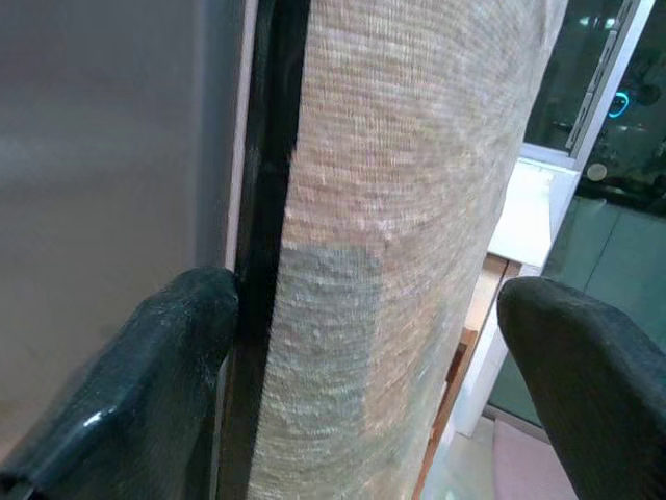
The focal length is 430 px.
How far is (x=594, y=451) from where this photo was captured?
0.066 metres

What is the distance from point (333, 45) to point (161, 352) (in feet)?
0.191

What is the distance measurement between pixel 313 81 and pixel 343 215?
0.026m

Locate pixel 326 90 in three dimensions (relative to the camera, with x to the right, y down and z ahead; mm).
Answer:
(-2, -29, 76)

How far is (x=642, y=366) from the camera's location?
0.061 m

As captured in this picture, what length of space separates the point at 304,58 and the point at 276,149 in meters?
0.017

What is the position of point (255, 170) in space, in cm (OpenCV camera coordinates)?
(-1.6, -1.6, 8.2)

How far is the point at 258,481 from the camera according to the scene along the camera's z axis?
113 millimetres

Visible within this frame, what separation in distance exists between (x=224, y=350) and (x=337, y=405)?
0.125ft

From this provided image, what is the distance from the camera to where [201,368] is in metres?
0.078

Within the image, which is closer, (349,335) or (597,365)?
(597,365)

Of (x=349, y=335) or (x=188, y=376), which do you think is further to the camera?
(x=349, y=335)

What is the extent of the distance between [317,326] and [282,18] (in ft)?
0.203

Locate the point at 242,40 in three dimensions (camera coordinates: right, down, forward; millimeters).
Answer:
(-17, -39, 78)

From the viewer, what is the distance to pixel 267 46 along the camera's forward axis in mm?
74

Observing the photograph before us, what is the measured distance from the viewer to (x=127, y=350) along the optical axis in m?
0.062

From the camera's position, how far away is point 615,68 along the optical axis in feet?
2.971

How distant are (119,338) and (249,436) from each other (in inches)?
2.14

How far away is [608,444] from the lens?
0.209 ft

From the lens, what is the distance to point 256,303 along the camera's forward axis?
94mm
